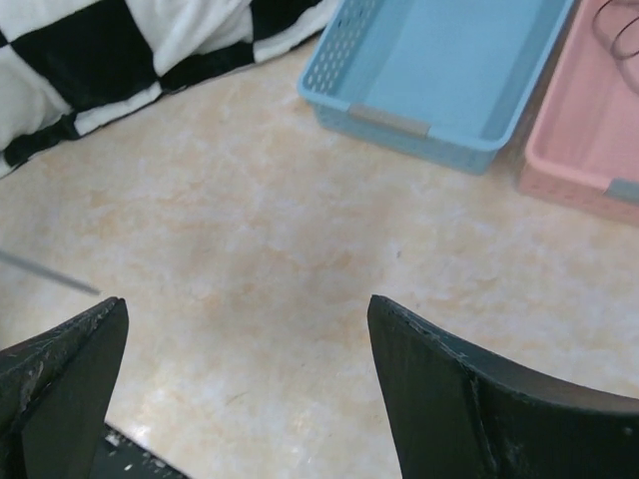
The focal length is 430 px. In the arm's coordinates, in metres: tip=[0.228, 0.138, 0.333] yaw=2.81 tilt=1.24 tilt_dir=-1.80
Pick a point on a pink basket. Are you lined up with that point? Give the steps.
Pink basket: pixel (603, 147)
Going straight down, the gripper lands at: (342, 370)
Offset right in the picture ≈ 0.270 m
Offset up in the picture ≈ 0.203 m
Picture right, in the arm's axes = (cos(yaw), sin(yaw)) = (cos(2.81), sin(2.81)) = (-0.946, 0.326)
Picture up, in the arm's axes = (-sin(yaw), cos(yaw)) = (-0.326, -0.946)
Move = offset right * picture right + offset up * picture up = 0.270 * (-0.946, 0.326) + 0.203 * (-0.326, -0.946) = (-0.322, -0.104) m
Goal = tip + move = (0.228, 0.138) + (-0.322, -0.104) = (-0.094, 0.034) m
Distance to move = sqrt((-0.322)^2 + (-0.104)^2) = 0.338 m
Lined up (within 0.02 m)? 0.338 >= 0.02, so no
